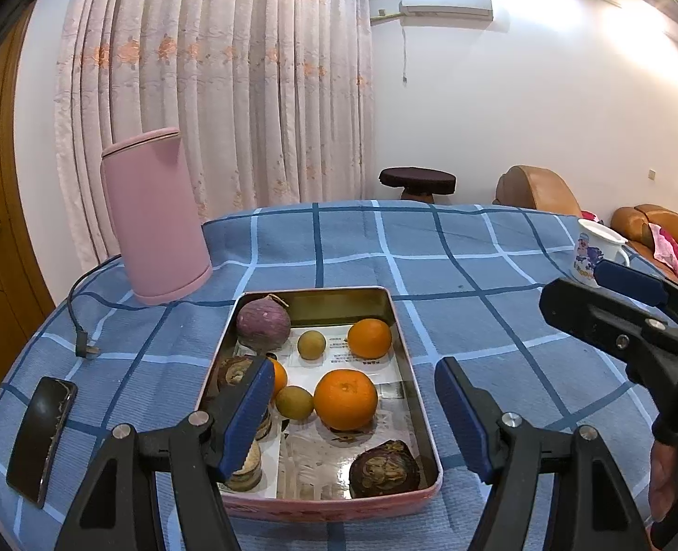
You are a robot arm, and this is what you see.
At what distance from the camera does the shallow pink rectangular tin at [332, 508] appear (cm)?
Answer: 11.2cm
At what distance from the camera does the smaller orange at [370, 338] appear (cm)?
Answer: 24.3cm
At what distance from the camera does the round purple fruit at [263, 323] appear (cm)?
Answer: 24.1cm
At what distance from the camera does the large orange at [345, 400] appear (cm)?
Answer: 17.9cm
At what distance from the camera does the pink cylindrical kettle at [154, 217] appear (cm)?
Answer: 30.4cm
